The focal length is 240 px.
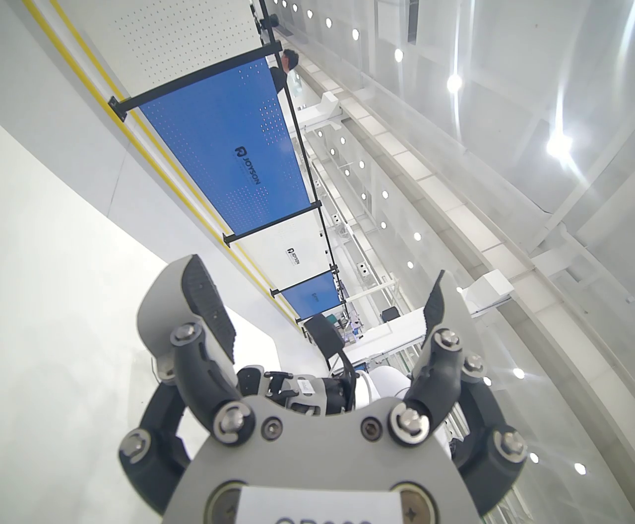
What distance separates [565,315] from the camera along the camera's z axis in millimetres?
3450

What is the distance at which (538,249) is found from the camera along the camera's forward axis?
385.1 cm

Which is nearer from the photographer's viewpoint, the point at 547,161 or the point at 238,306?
the point at 238,306

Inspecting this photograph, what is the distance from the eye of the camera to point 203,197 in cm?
223.0

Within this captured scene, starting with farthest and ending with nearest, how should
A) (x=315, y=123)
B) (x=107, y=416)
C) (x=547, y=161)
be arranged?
(x=315, y=123), (x=547, y=161), (x=107, y=416)

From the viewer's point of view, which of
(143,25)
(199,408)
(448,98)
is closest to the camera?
(199,408)

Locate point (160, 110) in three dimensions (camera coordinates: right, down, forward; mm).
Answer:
(-1128, -1053, 1573)

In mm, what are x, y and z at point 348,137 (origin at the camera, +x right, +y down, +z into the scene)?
(708, -3428, 6430)

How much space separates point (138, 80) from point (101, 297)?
186.9 cm

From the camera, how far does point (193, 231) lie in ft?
6.72

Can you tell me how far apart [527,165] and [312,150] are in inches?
196.51

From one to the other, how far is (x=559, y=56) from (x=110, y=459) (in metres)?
4.47

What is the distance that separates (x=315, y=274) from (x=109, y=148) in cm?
269.4

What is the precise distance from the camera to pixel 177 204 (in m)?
1.94

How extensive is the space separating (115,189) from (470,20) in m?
4.80

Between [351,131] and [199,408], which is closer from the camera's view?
[199,408]

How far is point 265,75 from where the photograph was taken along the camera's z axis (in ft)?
5.22

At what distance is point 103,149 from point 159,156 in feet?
1.92

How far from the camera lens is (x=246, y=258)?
2.98 metres

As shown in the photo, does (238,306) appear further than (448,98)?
No

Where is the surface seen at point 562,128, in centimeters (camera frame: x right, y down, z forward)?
(306.0, -171.9, 273.7)

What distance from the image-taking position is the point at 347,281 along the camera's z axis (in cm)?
617.6

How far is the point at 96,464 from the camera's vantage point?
198mm
